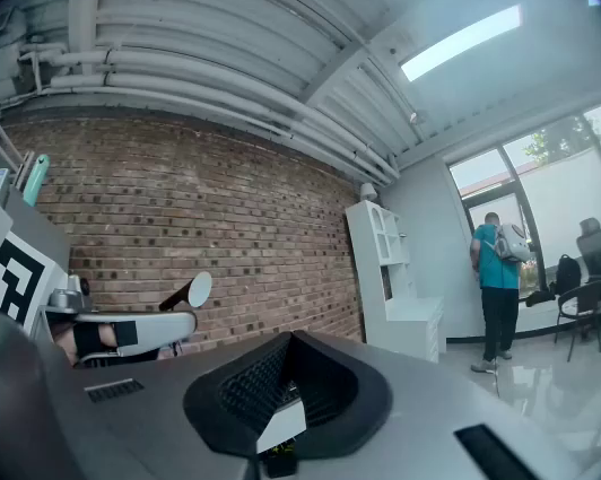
distance camera the spot at pixel x=367, y=104 ~1.53 metres
Is it more than 4.9 metres from the camera to the spot at pixel x=349, y=174? Yes or no? No
Give the depth of the spot at pixel x=322, y=198 relative to the camera. ~1.71 metres
From the camera's point of view, is the spot at pixel x=385, y=245 or the spot at pixel x=292, y=294 farther away? The spot at pixel x=385, y=245
